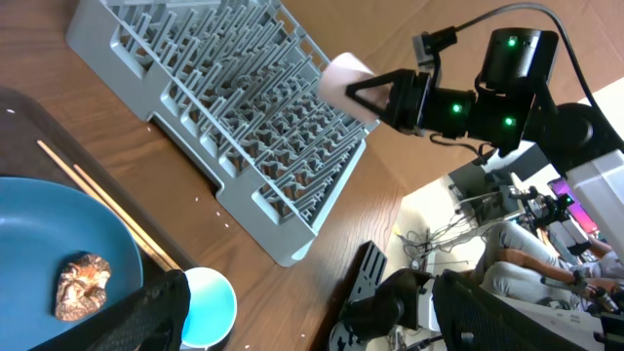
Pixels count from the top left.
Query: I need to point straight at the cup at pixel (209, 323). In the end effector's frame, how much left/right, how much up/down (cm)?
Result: In the gripper frame, pointing the fingers straight at the cup at pixel (209, 323) calls for a shift of 11.4 cm to the left and 22.3 cm down.
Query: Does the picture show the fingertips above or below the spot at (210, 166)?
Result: In the picture, the fingertips are below the spot at (210, 166).
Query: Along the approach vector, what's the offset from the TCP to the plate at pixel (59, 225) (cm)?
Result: I'd say 19.7 cm.
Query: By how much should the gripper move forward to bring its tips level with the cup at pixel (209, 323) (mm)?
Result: Roughly 166 mm.
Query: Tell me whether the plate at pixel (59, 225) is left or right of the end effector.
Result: Left, as far as I can tell.
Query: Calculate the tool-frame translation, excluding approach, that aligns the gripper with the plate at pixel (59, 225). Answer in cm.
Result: Go 26.4 cm to the left and 11.7 cm down.
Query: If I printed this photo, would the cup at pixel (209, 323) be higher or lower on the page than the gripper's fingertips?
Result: In the photo, the cup at pixel (209, 323) appears lower than the gripper's fingertips.
